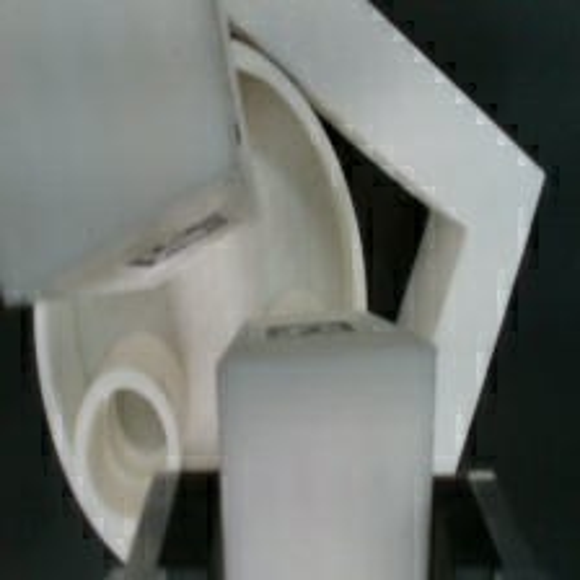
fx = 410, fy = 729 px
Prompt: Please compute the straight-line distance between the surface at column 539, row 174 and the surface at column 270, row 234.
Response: 9.2 cm.

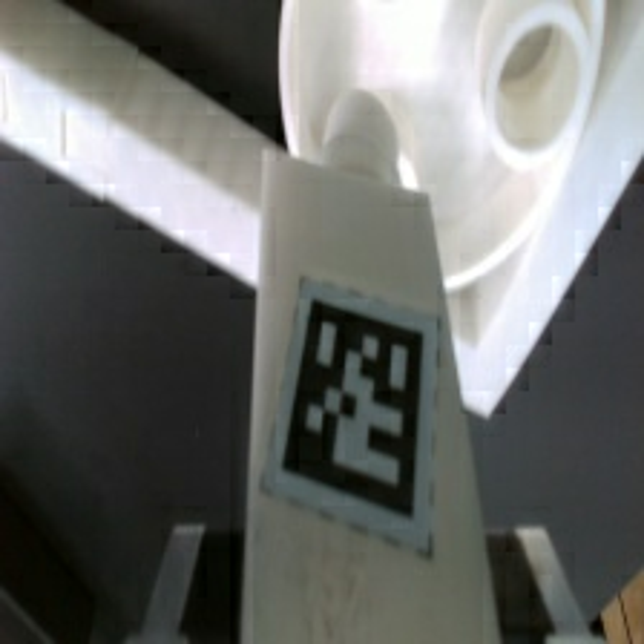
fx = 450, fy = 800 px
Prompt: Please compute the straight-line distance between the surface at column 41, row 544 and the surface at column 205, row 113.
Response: 26.2 cm.

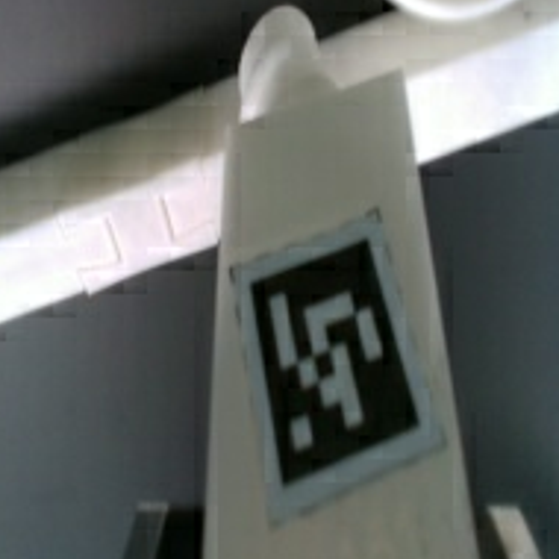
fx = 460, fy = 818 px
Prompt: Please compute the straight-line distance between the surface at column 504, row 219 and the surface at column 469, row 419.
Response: 7.3 cm.

